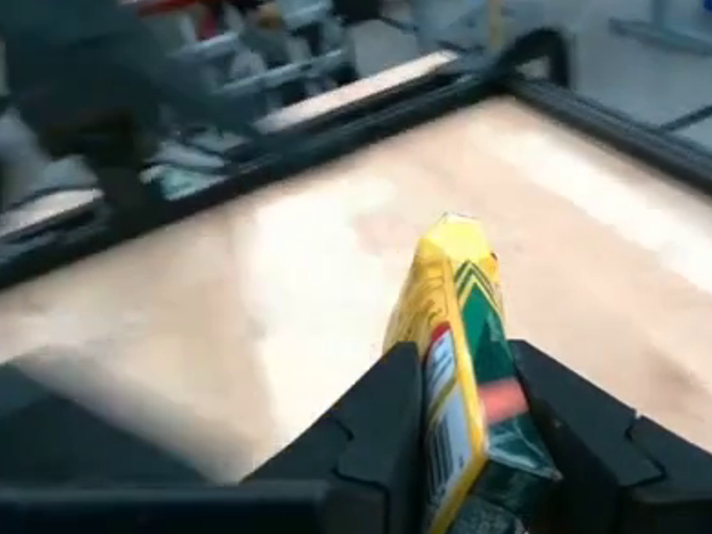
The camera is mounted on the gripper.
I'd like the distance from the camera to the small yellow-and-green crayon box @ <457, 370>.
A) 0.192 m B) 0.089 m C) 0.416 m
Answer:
B
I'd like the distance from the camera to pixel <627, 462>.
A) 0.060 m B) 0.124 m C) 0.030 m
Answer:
A
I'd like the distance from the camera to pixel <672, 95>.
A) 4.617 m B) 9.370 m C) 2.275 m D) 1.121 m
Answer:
C
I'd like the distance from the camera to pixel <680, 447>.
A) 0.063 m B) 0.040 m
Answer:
A
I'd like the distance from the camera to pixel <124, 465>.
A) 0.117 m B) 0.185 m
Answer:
A
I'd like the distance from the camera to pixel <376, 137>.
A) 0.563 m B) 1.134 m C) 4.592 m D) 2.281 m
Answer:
A
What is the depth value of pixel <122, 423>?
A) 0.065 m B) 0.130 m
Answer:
B
